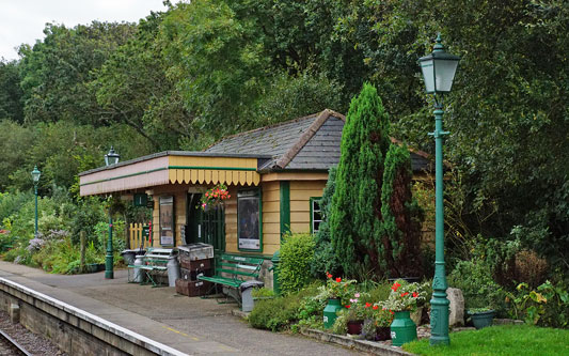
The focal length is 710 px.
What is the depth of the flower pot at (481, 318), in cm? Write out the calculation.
Edge pixels: (468, 313), (494, 313)
True span ~ 38.9 cm
Apparent span = 494 - 468 = 26 px
Depth = focal length * true span / apparent span = 710 * 38.9 / 26 = 1062.3 cm
